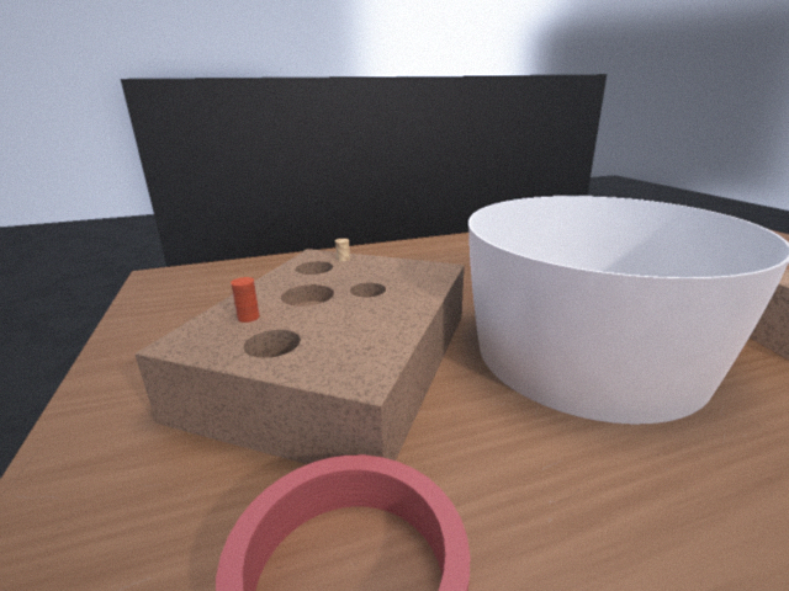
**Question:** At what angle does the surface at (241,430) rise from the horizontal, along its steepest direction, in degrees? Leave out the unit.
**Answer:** 90

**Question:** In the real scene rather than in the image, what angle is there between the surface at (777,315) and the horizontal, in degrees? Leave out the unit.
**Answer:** 90

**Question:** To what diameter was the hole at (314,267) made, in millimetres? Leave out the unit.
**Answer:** 32

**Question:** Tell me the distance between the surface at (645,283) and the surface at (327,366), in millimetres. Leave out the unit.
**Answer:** 165

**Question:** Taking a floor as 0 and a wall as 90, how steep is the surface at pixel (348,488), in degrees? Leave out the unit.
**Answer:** 90

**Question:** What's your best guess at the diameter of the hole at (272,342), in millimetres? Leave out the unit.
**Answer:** 33

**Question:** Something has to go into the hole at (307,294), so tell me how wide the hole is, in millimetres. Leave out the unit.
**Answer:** 38

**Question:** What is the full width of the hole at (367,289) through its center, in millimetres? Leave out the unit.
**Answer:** 27

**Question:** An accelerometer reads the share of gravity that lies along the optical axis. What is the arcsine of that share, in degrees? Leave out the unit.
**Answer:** 24

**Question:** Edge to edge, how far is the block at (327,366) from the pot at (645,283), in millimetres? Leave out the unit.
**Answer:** 13

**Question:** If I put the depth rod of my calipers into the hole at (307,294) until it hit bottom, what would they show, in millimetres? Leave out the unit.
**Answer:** 14

